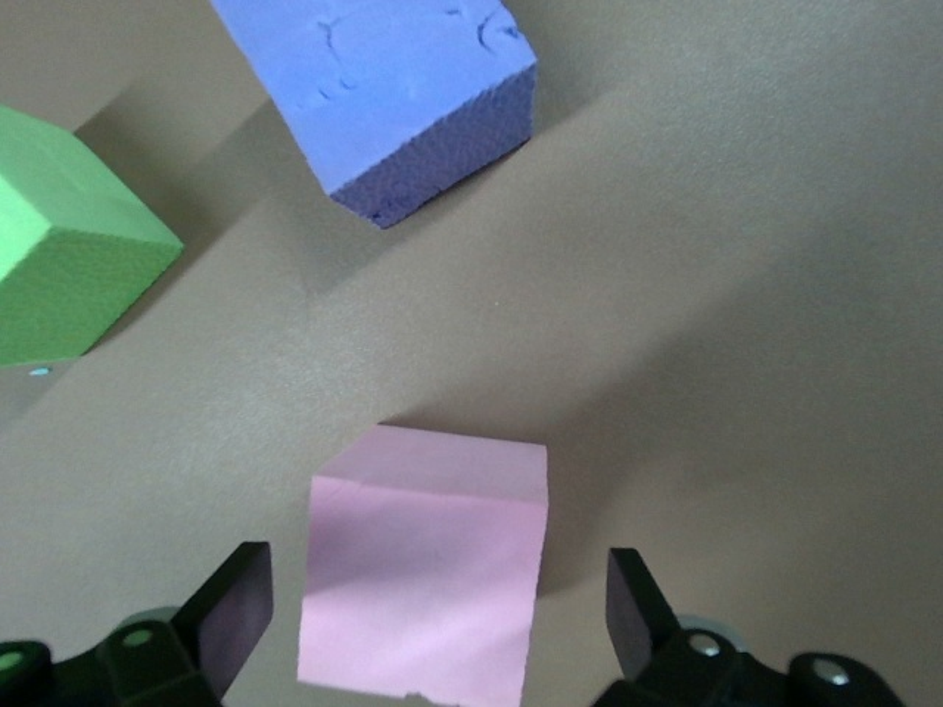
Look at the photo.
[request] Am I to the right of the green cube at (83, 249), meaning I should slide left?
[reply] yes
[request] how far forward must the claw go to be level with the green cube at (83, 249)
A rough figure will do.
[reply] ~6 millimetres
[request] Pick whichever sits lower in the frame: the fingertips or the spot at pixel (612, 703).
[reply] the spot at pixel (612, 703)
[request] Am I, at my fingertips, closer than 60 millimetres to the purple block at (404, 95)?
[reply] no
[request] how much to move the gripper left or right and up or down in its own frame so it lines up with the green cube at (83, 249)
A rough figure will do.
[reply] 102 millimetres left; 94 millimetres up
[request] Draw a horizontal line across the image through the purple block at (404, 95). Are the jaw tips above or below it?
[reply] below
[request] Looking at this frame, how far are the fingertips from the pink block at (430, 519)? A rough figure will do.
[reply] ~28 millimetres
